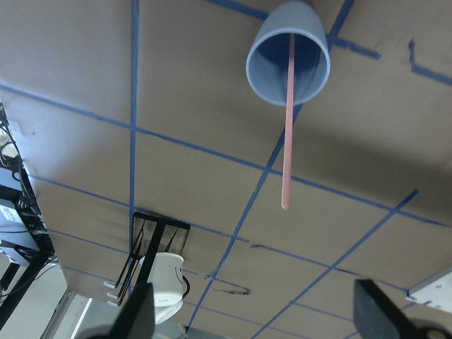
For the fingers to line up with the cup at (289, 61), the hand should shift 5.2 cm to the right.
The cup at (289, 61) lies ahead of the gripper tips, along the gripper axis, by 20.1 cm.
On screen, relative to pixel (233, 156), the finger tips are lower.
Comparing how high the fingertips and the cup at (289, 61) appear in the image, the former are lower.
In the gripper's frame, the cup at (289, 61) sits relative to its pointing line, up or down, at 15.0 cm up.
